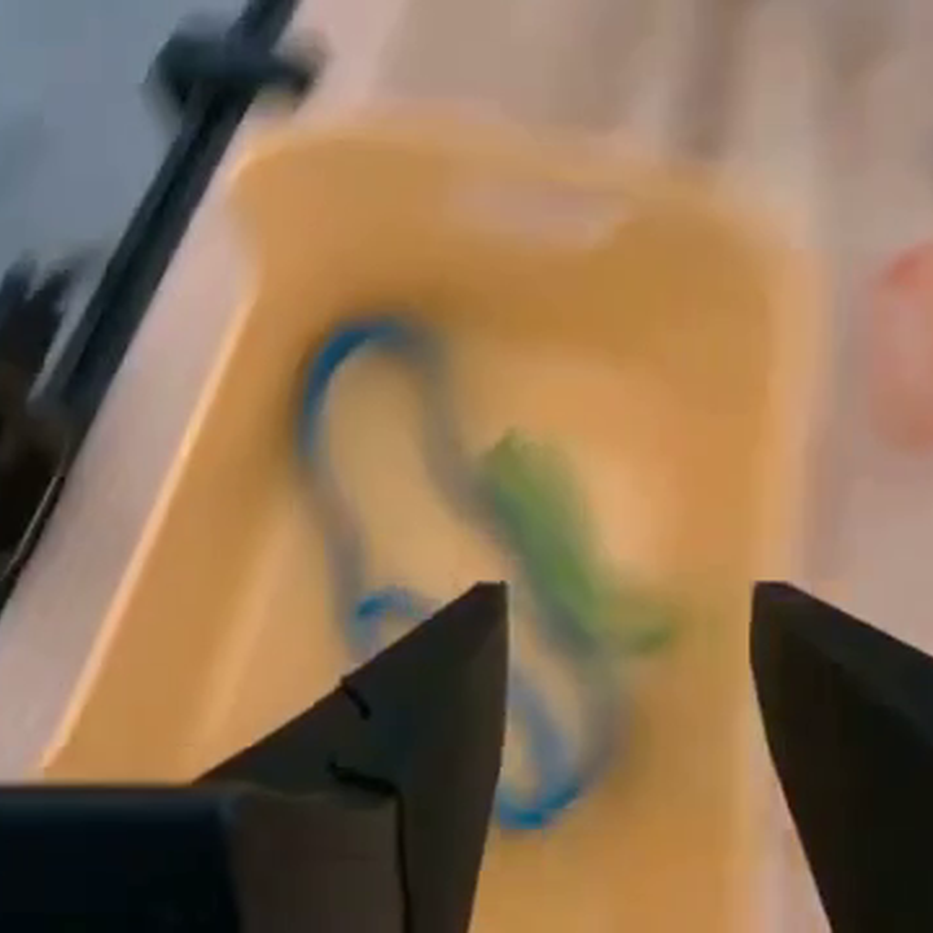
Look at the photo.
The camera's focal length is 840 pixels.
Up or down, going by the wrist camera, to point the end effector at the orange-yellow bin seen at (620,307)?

up

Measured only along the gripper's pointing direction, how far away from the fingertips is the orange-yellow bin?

5.9 inches

